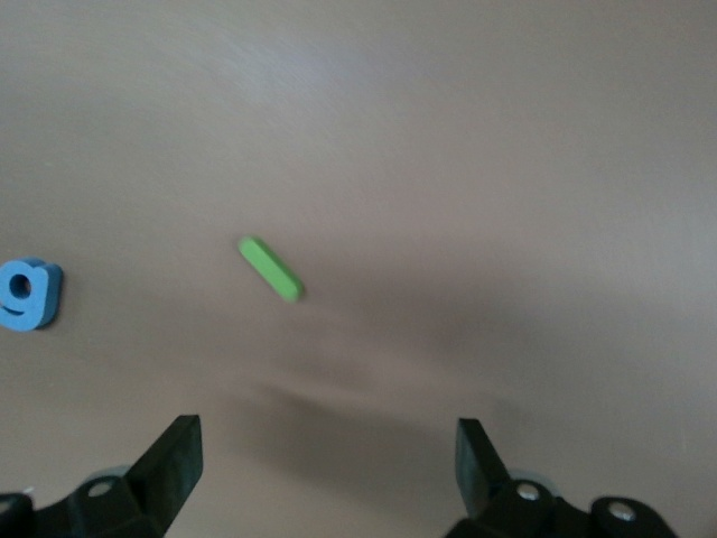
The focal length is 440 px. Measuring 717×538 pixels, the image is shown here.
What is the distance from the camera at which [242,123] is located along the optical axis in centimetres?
18.1

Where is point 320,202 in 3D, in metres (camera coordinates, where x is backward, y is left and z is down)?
(-0.186, 0.017, -0.029)

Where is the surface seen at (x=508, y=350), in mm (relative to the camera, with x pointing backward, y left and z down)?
(-195, -66, 36)

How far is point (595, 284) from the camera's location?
0.616ft

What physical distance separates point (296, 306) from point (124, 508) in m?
0.106

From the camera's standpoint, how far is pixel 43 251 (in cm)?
19.4

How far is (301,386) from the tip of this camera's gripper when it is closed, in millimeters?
42

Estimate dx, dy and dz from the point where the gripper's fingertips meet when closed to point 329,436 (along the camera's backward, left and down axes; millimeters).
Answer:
(-41, 4, 19)

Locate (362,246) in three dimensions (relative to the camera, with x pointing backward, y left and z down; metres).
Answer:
(-0.189, 0.000, -0.011)

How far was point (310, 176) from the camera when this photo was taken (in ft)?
0.605

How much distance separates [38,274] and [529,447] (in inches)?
9.25

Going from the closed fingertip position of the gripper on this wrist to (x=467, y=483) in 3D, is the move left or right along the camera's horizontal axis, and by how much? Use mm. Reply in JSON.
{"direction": "right", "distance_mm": 43}

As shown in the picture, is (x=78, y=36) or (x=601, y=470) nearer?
(x=78, y=36)

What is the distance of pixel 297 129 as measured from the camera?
181 millimetres

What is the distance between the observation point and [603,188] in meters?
0.181

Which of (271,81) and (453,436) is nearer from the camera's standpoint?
(271,81)

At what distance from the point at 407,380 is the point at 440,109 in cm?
11.9

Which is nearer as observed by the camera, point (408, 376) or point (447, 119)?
point (447, 119)

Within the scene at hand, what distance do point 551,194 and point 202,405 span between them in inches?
7.26

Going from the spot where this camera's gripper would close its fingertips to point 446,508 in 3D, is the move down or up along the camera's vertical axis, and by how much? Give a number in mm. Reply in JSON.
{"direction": "down", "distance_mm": 56}

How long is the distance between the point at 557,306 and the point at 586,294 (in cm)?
1.3

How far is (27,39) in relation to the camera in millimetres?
178

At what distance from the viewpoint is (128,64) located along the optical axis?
17.9cm

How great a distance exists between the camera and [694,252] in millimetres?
184

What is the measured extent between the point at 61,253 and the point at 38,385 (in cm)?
6.7
